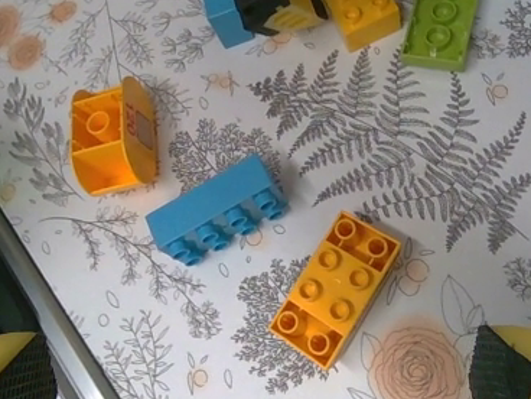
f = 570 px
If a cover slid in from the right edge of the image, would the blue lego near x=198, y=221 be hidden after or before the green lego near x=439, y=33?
After

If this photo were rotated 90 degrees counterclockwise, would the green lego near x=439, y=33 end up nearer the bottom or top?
Top

